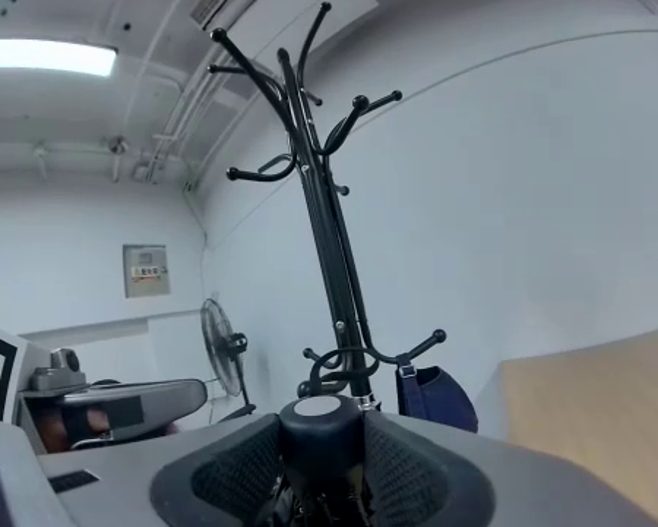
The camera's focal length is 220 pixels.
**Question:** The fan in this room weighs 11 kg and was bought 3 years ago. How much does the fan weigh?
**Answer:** 11 kg

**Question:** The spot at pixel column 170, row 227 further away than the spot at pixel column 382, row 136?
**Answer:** Yes

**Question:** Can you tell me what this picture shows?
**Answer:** It shows a tall black stand with curved hooks against a pale wall, seen from a low camera with grey and black gripper parts in the foreground.

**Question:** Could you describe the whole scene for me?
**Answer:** The view looks up from a grey and black device in a room with pale walls, exposed ceiling pipes and a bright ceiling light. A black stand with curved, ball-tipped hooks rises in the middle, with a dark blue item hanging from a lower hook. A fan and a small panel on the wall are visible to the left, and a light wood-coloured surface is at the right.

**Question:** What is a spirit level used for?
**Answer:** A spirit level is used to check whether a surface is perfectly horizontal or vertical.

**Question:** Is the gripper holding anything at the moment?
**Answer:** No, the gripper doesn't appear to be holding anything.

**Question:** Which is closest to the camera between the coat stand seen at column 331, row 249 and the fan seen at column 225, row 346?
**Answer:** That's the coat stand.

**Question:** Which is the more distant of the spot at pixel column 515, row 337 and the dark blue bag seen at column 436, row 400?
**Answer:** Looks like the spot at pixel column 515, row 337.

